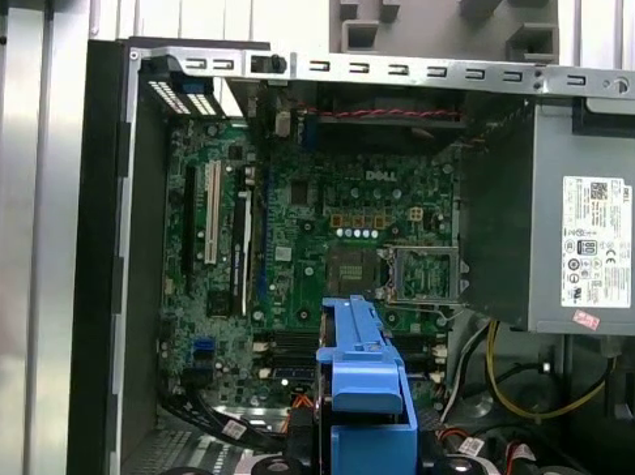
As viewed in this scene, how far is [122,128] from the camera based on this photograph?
0.290 m

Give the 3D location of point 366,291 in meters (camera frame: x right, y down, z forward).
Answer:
(0.042, 0.046, 0.443)

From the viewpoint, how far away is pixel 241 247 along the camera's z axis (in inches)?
14.68

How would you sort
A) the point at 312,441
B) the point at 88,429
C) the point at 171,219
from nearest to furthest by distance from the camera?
the point at 312,441 < the point at 88,429 < the point at 171,219

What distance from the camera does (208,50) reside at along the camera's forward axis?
288 mm

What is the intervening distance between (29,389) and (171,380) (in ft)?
0.448

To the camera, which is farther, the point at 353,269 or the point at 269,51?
the point at 353,269

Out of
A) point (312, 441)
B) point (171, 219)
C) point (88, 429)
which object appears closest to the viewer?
point (312, 441)

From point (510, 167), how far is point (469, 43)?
0.175 metres

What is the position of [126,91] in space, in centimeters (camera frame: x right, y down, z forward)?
(-10.8, -8.2, 29.1)

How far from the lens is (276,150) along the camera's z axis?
1.462 feet

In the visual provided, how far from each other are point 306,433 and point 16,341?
417 millimetres

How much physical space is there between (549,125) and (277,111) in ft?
0.679

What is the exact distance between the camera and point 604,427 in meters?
0.372

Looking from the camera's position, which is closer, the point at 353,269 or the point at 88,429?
the point at 88,429

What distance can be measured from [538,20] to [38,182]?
47.4cm

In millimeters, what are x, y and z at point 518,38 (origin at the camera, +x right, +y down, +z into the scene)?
(171, -170, 435)

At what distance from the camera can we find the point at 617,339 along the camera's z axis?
0.364 meters

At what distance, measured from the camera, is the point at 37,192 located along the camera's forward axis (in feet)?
1.513

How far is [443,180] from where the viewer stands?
1.467ft

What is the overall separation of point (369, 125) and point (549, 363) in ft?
0.946

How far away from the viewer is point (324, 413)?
136mm

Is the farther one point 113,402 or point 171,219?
point 171,219
